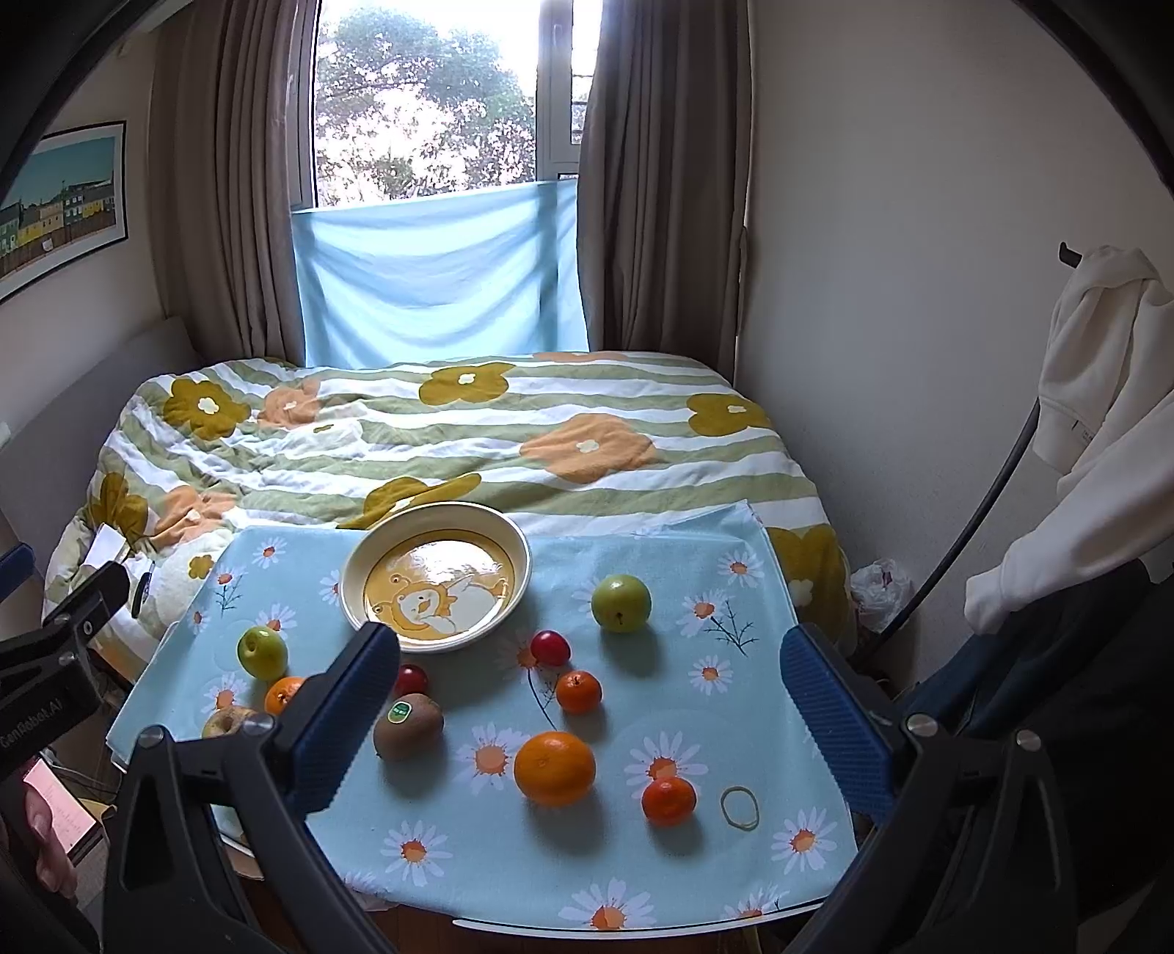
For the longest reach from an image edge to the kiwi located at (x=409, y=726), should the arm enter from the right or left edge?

right

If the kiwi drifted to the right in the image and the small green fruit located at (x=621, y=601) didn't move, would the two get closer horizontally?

yes

